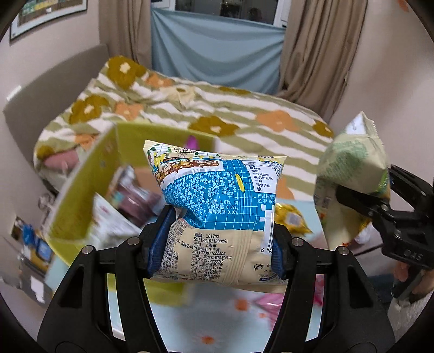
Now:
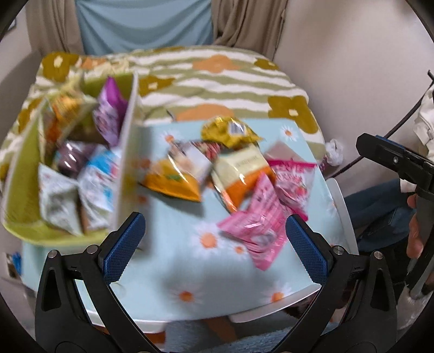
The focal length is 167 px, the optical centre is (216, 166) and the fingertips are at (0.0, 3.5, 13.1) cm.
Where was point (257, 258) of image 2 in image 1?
[272, 324]
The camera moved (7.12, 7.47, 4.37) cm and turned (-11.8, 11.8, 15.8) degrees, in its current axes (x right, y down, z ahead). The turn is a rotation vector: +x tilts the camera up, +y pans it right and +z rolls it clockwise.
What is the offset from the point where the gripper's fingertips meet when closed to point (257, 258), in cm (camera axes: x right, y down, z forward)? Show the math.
In image 1: (272, 324)
Lens distortion: too large to triangulate
Depth by eye ≈ 22.7 cm
Right of the camera ≈ 6.4 cm
Down from the camera ≈ 14.5 cm
Offset = (right, down, depth) − fingertips = (6.4, 14.5, 22.7) − (0.0, 3.5, 13.1) = (6.4, 11.0, 9.6) cm
Would closing now pinch that exact spot? no
